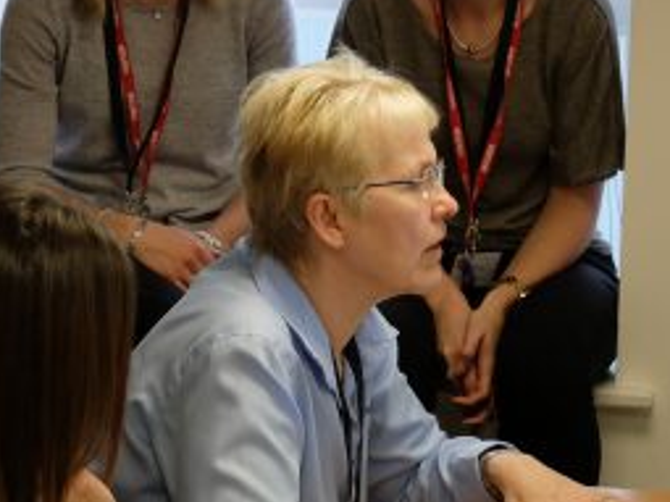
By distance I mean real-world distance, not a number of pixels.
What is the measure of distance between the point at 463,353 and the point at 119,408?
74.0 inches

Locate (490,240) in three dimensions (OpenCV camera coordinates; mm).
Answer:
(276, -19, 3927)

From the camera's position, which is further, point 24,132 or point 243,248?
point 24,132

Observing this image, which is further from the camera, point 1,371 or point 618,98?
point 618,98

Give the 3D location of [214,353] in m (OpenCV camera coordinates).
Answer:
(-0.13, 0.11, 2.36)

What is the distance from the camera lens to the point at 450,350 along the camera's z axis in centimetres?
373

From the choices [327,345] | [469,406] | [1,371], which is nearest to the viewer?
[1,371]

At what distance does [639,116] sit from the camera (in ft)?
12.7

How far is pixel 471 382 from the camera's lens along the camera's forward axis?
3.74 metres

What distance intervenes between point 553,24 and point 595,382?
64cm

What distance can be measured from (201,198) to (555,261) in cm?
65

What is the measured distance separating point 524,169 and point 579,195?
12cm

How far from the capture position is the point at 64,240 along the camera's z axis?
6.07ft

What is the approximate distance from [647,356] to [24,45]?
1233mm

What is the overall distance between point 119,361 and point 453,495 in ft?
2.62

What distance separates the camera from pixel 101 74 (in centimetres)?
391

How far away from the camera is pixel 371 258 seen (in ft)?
8.33

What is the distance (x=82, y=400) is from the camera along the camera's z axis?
1.84 meters

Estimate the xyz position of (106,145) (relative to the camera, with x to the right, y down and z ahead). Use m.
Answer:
(-0.41, -0.19, 3.95)

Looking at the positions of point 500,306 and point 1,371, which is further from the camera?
point 500,306

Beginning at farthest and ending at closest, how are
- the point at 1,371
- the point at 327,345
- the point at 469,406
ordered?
the point at 469,406 → the point at 327,345 → the point at 1,371

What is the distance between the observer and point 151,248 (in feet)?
12.3

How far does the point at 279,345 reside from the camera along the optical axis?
2.40 meters
